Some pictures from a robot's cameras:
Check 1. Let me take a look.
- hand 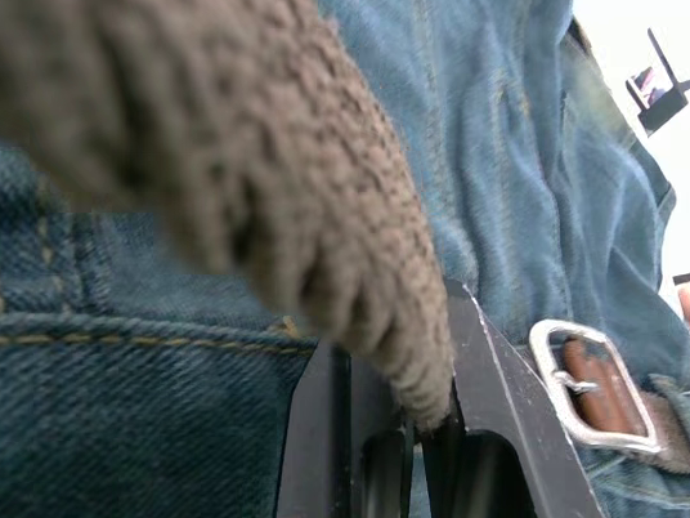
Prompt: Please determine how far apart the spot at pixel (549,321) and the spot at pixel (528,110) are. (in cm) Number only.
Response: 11.5

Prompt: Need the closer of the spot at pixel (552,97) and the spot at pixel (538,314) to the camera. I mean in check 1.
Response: spot at pixel (538,314)

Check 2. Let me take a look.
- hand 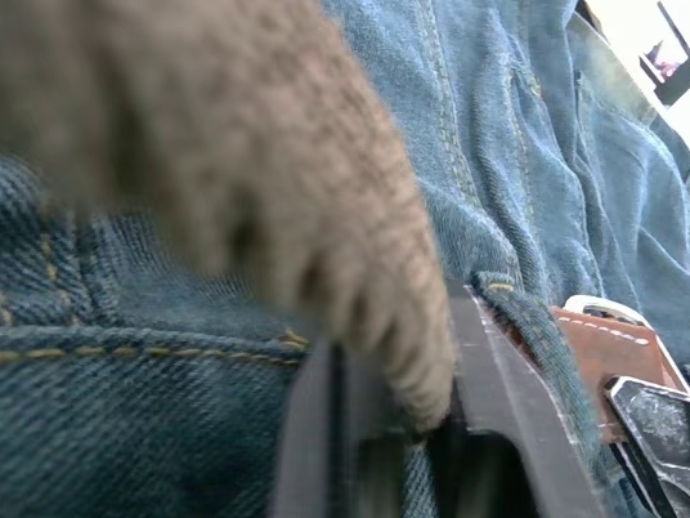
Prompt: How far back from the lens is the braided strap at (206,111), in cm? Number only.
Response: 4.7

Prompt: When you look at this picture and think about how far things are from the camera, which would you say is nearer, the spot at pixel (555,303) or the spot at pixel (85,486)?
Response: spot at pixel (85,486)

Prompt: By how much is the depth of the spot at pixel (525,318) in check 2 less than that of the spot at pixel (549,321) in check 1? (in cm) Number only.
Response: 4.6

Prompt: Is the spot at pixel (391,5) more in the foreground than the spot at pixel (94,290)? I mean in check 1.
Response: no

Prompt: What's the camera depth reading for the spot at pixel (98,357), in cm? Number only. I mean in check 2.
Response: 7.2

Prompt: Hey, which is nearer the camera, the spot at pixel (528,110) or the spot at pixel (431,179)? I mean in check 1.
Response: spot at pixel (431,179)

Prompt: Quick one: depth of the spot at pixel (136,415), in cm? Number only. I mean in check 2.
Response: 7.3

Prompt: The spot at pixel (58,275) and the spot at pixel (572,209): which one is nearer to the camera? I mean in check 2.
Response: spot at pixel (58,275)

